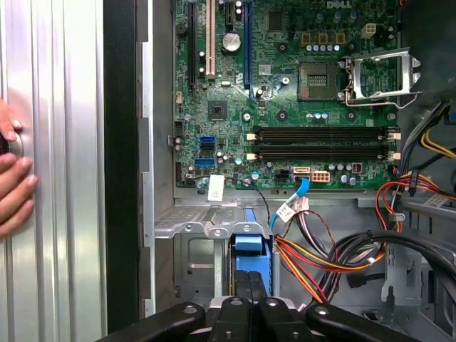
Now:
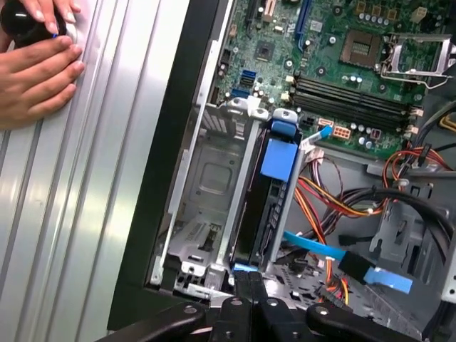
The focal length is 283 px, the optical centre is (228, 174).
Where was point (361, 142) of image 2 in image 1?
[344, 181]
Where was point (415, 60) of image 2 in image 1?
[377, 79]
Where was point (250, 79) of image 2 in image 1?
[210, 144]
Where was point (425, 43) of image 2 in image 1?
[383, 59]
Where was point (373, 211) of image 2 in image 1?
[375, 259]
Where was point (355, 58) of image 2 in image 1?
[315, 92]
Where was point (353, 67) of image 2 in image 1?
[315, 102]
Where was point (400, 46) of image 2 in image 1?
[358, 68]
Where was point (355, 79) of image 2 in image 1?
[321, 114]
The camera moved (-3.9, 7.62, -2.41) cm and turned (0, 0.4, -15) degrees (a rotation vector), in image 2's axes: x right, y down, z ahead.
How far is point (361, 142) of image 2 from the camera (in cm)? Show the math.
Same point in image 1: (344, 181)
Lens distortion: small
With the camera's turn undone = (344, 181) rotated by (0, -0.4, 15) degrees = (336, 210)
Disparity in y = 210 − 142 = 68 px
Pixels from centre = 210 − 174 = 36 px
Depth = (focal length × move down − pixels from centre × move ahead) ÷ disparity = (283 × 7.62 − 36 × (-2.41)) ÷ 68 = (2156.46 − (-86.76)) ÷ 68 = 2243.22 ÷ 68 = 33.0 cm
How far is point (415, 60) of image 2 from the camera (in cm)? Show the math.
Same point in image 1: (377, 79)
Lens distortion: small
With the camera's turn undone = (377, 79) rotated by (0, -0.4, 15) degrees = (394, 121)
Disparity in y = 121 − 60 = 61 px
Pixels from centre = 121 − 174 = -53 px
Depth = (focal length × move down − pixels from centre × move ahead) ÷ disparity = (283 × 7.62 − (-53) × (-2.41)) ÷ 61 = (2156.46 − 127.73) ÷ 61 = 2028.73 ÷ 61 = 33.3 cm
